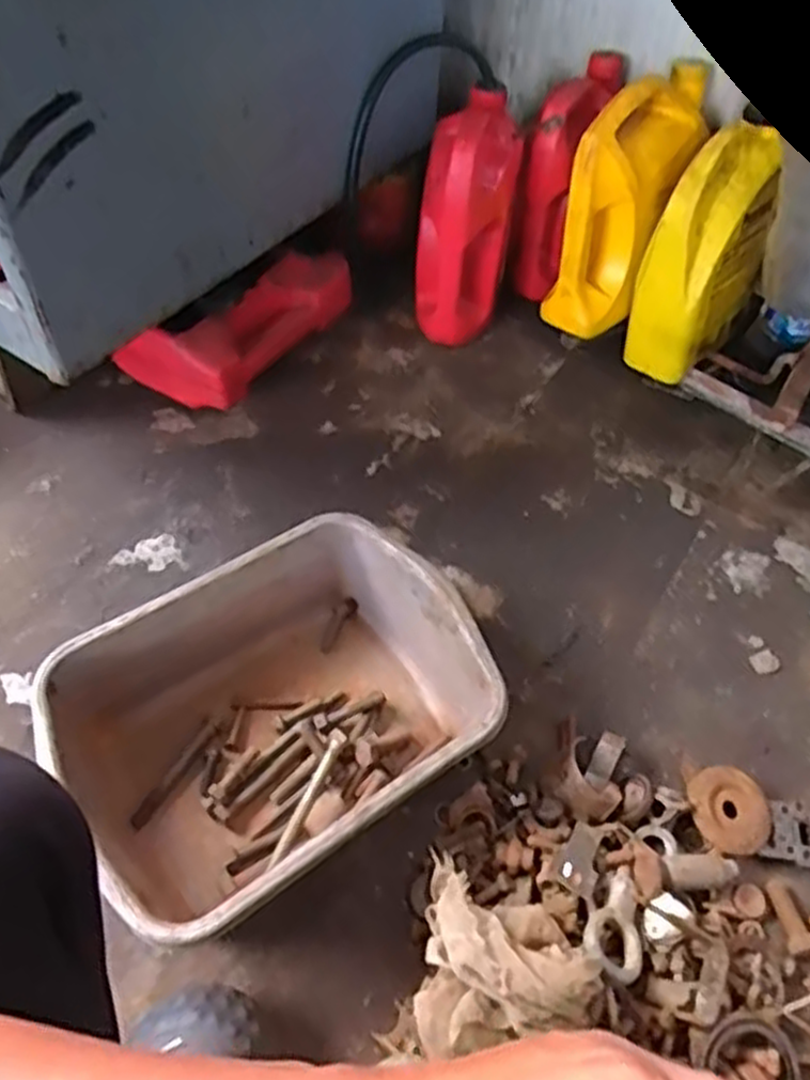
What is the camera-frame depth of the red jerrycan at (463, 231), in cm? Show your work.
Edges: (486, 87), (443, 345)
True size across the view ≈ 32.8 cm
Apparent size = √((486 - 443)² + (345 - 87)²) = 262 px
Focal length ≈ 800 px
Distance = focal length × true size / apparent size = 800 × 32.8 / 262 = 100.2 cm
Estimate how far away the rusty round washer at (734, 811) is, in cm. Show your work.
Edges: (728, 765), (728, 856)
True size across the view ≈ 7.9 cm
Apparent size = 856 - 765 = 91 px
Distance = focal length × true size / apparent size = 800 × 7.9 / 91 = 69.5 cm
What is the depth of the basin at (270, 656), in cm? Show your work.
Edges: (87, 818), (476, 620)
True size across the view ≈ 38.4 cm
Apparent size = √((476 - 87)² + (818 - 620)²) = 436 px
Distance = focal length × true size / apparent size = 800 × 38.4 / 436 = 70.5 cm
